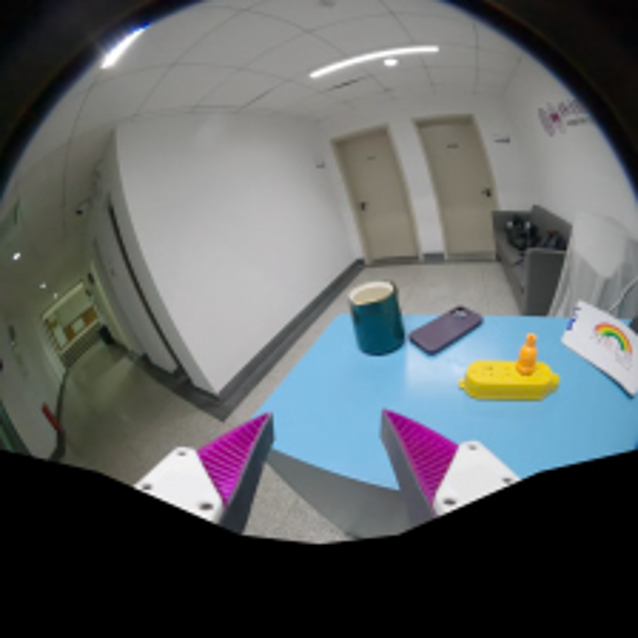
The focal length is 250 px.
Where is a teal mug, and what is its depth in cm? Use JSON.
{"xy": [374, 314], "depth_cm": 43.3}
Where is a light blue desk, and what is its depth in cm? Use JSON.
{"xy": [428, 400], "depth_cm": 34.0}
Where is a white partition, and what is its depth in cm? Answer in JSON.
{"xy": [200, 243], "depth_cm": 171.2}
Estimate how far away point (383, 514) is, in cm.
34.1
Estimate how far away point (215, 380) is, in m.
1.825
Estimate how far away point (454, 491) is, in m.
0.062
